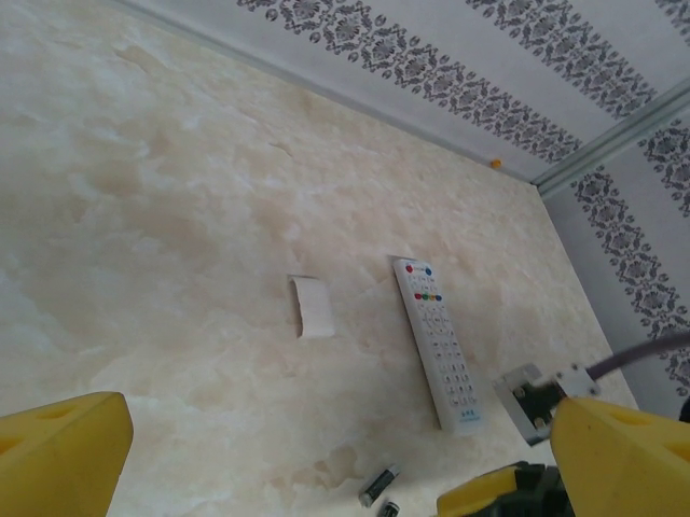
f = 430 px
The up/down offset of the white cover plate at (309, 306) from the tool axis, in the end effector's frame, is 0.125 m down.
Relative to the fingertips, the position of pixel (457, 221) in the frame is higher.
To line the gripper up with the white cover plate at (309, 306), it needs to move 0.027 m left.
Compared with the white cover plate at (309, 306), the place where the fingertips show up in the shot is lower.
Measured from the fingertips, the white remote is 0.341 m away.
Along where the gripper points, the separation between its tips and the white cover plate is 0.246 m.
